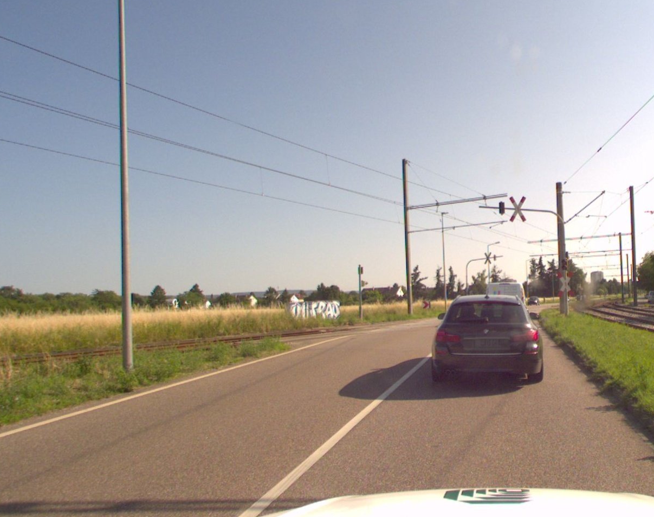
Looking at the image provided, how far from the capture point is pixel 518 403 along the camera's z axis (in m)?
6.67

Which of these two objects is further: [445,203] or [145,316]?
[445,203]

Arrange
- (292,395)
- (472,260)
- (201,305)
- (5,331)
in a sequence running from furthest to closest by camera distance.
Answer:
(472,260)
(201,305)
(5,331)
(292,395)

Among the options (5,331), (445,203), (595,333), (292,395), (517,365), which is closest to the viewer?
(517,365)

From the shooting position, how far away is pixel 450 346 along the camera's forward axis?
775 cm

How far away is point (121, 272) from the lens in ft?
35.6

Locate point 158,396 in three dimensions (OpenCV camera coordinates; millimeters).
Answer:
(-2361, 2068, 8830)

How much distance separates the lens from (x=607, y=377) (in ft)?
23.9

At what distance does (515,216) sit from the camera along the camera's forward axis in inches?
967

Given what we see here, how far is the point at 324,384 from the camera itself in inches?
357

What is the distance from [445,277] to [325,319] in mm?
18428

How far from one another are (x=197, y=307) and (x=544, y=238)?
41.2 m

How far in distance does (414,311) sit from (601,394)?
31641mm

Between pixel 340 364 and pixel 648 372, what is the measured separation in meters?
6.44

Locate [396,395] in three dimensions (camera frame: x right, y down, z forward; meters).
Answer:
(1.03, 1.97, 7.61)

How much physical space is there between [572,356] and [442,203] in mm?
24163

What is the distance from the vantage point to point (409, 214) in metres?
36.1

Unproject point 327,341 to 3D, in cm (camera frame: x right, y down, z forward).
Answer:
(13, 255, 1695)

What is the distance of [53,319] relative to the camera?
800 inches

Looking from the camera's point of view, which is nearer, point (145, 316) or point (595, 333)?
point (595, 333)

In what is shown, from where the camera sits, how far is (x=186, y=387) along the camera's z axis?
31.3 ft

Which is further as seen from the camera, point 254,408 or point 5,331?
point 5,331

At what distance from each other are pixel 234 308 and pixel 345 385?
57.2ft
